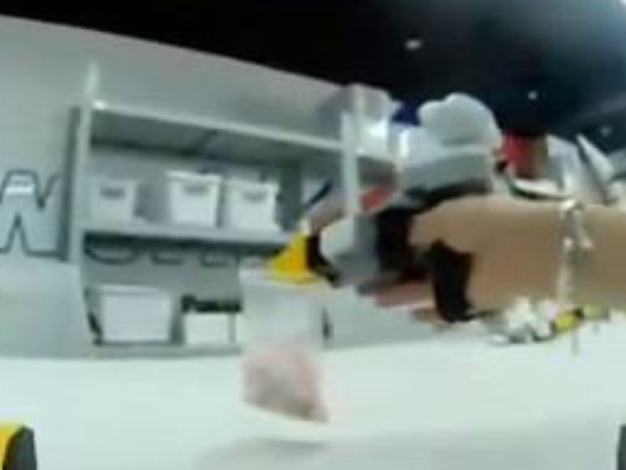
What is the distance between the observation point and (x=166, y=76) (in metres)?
3.063

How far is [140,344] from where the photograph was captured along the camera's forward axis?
7.883 feet

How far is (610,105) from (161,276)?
4.208 metres

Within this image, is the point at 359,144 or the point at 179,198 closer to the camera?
the point at 179,198

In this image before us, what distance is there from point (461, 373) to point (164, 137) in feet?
7.532

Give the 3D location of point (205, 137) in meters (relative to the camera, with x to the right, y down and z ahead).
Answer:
(-0.582, -0.524, 2.721)

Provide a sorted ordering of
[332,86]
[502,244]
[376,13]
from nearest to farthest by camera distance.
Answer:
[502,244]
[376,13]
[332,86]

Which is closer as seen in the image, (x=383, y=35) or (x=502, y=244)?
(x=502, y=244)

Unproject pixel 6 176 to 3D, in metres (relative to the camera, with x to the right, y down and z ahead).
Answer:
(-1.668, -0.296, 2.435)

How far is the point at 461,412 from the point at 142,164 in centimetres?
267.1

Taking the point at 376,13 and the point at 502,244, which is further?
the point at 376,13

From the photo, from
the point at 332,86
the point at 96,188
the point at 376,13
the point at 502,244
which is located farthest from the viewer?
the point at 332,86

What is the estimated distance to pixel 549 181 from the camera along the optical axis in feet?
15.211

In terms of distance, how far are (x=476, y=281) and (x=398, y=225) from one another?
6.6 cm

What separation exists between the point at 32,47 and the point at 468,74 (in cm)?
311.7

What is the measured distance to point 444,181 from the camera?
0.331 m

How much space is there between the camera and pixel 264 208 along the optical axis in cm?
265.0

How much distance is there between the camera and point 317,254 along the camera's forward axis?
0.374m

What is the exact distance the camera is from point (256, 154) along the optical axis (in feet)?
9.968

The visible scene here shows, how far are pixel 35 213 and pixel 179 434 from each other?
2.543 meters

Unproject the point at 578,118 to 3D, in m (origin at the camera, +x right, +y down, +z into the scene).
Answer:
(2.639, -1.135, 4.551)

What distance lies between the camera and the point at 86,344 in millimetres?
1385

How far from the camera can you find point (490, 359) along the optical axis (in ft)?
2.904
